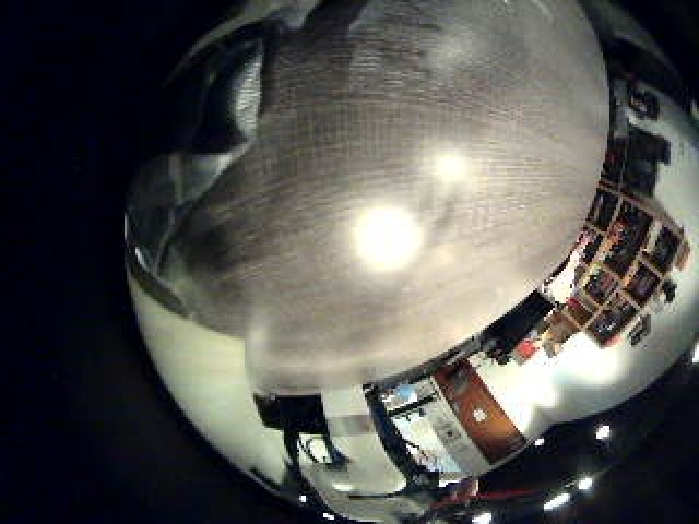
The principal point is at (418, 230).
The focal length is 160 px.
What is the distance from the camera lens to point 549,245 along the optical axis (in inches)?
6.80

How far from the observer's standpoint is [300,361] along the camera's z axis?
0.095m

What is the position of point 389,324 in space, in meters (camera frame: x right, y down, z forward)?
(-0.022, 0.068, 0.109)

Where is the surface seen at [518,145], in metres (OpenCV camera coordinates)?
(0.057, -0.050, 0.079)

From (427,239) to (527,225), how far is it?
0.314ft

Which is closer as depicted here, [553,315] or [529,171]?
[529,171]

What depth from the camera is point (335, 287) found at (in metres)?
0.075

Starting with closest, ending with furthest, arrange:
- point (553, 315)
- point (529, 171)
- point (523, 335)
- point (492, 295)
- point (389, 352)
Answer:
point (529, 171)
point (389, 352)
point (492, 295)
point (553, 315)
point (523, 335)

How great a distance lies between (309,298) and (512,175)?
133mm

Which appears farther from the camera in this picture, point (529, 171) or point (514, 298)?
point (514, 298)

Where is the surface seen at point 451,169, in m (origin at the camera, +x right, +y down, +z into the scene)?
(0.014, -0.028, 0.070)

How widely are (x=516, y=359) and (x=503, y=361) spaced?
378mm

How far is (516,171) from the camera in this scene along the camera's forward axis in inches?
3.45

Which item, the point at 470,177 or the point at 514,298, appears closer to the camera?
the point at 470,177

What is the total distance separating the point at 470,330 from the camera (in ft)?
0.634

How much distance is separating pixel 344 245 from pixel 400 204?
3.0 cm

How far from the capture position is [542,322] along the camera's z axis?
64.98 inches

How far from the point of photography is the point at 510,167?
8.4 centimetres

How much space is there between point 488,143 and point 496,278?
0.120 meters

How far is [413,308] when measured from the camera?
0.361 ft

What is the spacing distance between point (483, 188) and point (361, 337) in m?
0.130

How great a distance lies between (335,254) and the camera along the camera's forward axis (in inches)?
2.63

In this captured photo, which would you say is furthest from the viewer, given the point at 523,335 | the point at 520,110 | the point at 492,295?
the point at 523,335
